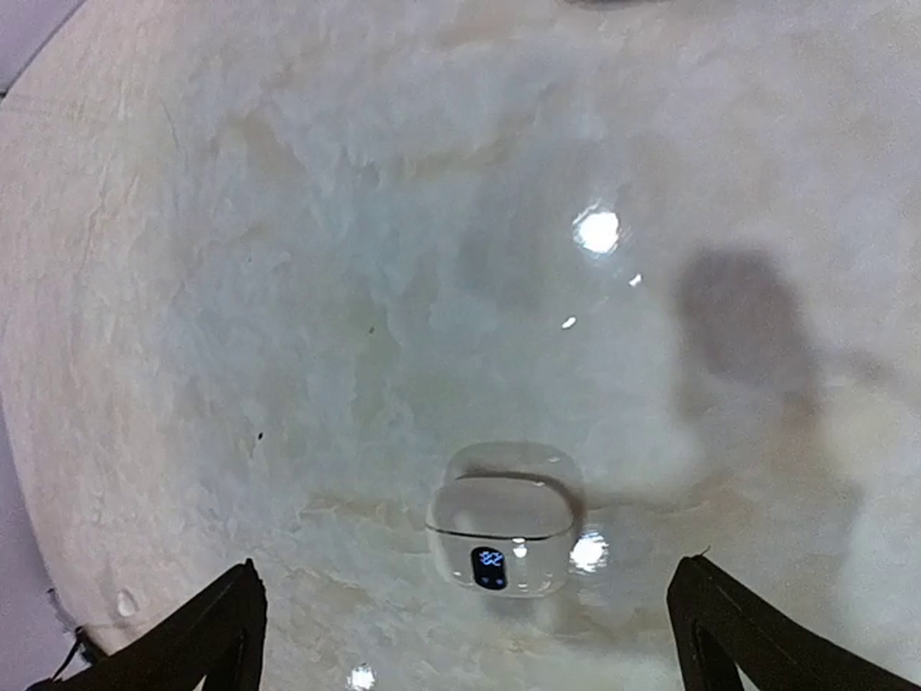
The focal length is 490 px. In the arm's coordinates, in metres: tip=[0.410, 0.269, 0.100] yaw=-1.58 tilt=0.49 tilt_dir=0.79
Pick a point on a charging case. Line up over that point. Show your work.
Charging case: pixel (500, 531)
Going straight down, the gripper lands at: (549, 469)
Error right in the picture ~ -0.012 m
Error up in the picture ~ -0.016 m
Picture right, in the arm's axes = (cos(yaw), sin(yaw)) = (cos(-1.58), sin(-1.58)) = (-0.009, -1.000)
Picture up, in the arm's axes = (-sin(yaw), cos(yaw)) = (1.000, -0.009)
Move = error right * picture right + error up * picture up = -0.012 * (-0.009, -1.000) + (-0.016) * (1.000, -0.009) = (-0.016, 0.012) m
New position = tip + move = (0.410, 0.269) + (-0.016, 0.012) = (0.394, 0.281) m
Length of the move = sqrt((-0.016)**2 + 0.012**2) = 0.02000 m
Lined up already (within 0.02 m)? 0.02000 >= 0.02, so no
